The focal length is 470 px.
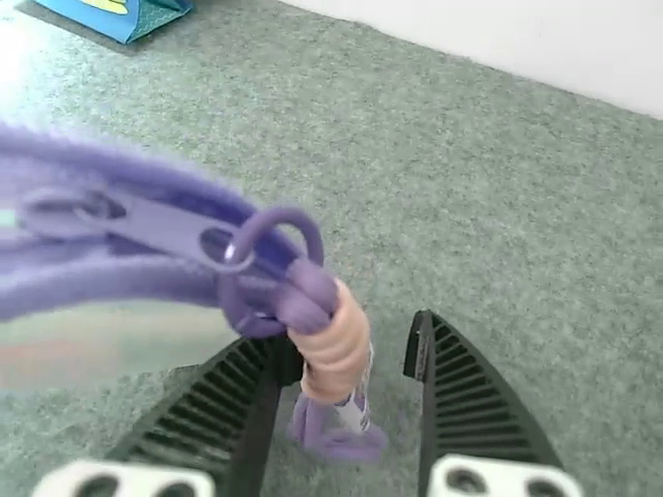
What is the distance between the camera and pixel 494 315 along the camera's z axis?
271mm

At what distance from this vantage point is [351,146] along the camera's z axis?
351 millimetres

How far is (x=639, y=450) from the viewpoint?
0.745ft

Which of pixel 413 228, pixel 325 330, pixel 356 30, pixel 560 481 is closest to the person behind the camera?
pixel 560 481

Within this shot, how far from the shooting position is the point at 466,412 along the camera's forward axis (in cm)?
9.2

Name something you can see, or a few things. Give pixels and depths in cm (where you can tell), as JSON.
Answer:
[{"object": "pull tag", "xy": [328, 346], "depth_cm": 11.0}, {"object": "zipper", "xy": [124, 222]}]

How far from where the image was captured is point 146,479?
0.236 ft

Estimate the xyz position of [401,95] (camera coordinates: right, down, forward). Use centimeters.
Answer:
(6.1, -12.2, 38.5)

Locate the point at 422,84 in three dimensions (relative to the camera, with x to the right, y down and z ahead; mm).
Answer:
(79, -134, 393)

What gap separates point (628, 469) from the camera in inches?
8.78

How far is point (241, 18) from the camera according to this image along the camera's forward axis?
0.438m

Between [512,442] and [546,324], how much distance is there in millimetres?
204

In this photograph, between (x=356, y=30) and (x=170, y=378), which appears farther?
(x=356, y=30)

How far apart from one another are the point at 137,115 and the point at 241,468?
334 millimetres

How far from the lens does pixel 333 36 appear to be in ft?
1.398

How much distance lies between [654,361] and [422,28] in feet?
1.018

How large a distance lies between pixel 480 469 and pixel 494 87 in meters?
0.369
